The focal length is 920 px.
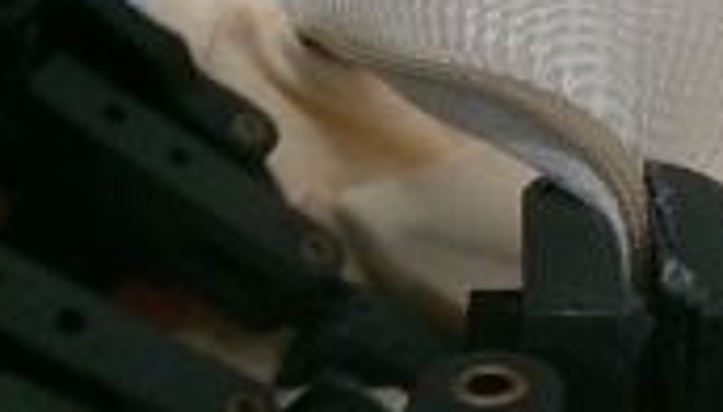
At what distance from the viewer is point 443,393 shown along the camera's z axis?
0.070 m

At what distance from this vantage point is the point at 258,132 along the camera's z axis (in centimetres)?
17.1

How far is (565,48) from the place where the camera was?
116 mm

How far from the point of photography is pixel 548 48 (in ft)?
0.379

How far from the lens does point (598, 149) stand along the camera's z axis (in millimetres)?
100

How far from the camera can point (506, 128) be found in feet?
0.372

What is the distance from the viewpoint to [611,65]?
116 mm

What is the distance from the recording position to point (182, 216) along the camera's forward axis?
154 millimetres

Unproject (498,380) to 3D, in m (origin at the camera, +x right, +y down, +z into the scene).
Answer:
(0.011, 0.014, 0.071)

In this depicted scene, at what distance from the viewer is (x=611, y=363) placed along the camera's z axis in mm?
75
